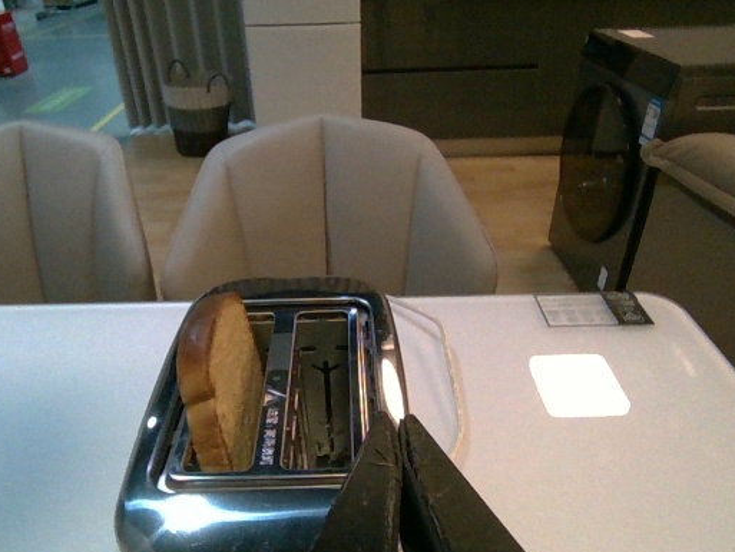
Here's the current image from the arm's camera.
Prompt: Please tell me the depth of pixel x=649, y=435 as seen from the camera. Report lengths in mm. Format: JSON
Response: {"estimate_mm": 564}

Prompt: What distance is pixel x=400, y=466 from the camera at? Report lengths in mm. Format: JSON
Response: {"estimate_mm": 82}

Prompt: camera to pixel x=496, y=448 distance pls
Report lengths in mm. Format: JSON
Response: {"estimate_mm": 545}

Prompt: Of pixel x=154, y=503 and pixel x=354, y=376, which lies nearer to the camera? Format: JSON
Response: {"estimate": "pixel x=154, y=503"}

